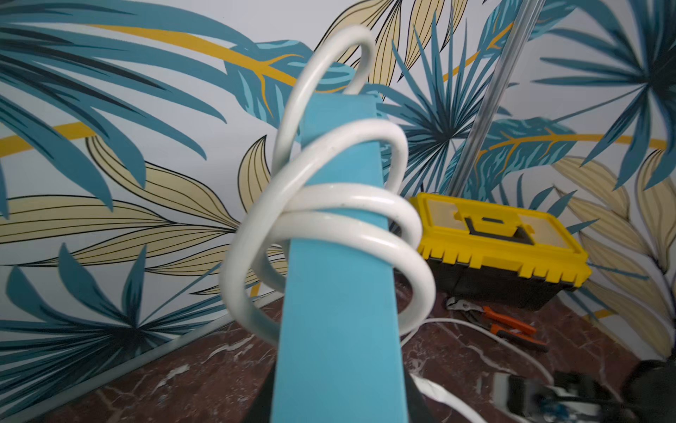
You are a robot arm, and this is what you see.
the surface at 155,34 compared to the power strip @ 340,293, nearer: power strip @ 340,293
